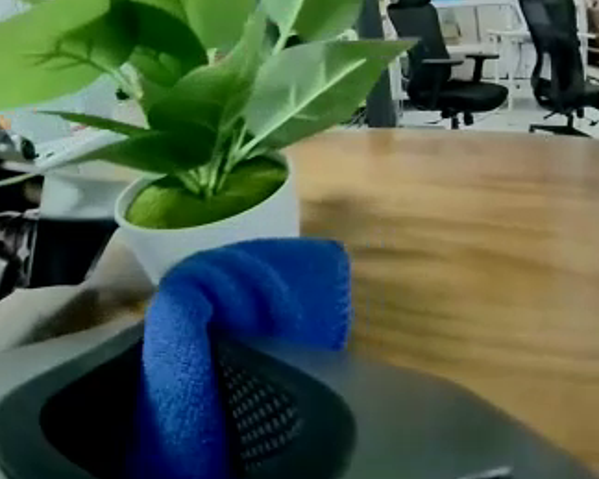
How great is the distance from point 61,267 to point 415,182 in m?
0.308

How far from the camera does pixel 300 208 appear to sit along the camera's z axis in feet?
0.852

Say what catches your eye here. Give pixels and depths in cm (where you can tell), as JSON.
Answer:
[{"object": "blue cloth", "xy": [233, 296], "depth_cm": 10.4}, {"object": "white flower pot", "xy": [217, 213]}]

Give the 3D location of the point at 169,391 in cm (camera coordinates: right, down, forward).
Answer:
(-3.6, 4.9, 7.8)

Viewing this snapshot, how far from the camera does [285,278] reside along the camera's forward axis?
0.115 m

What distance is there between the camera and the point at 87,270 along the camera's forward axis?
161 millimetres

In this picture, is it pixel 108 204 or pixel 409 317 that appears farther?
pixel 409 317

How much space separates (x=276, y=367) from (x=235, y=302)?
3.2 centimetres

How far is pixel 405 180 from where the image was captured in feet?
0.915

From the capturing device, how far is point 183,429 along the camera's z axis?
74mm

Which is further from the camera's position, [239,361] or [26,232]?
[26,232]

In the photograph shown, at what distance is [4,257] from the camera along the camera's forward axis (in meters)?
0.107

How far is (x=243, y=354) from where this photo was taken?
87mm

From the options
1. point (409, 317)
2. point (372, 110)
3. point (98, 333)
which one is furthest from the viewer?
point (372, 110)

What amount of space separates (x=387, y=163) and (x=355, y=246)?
0.465 feet

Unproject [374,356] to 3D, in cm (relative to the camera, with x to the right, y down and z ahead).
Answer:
(3.9, 5.7, 14.5)

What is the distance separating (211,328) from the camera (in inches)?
3.89

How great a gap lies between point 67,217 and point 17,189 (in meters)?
0.038
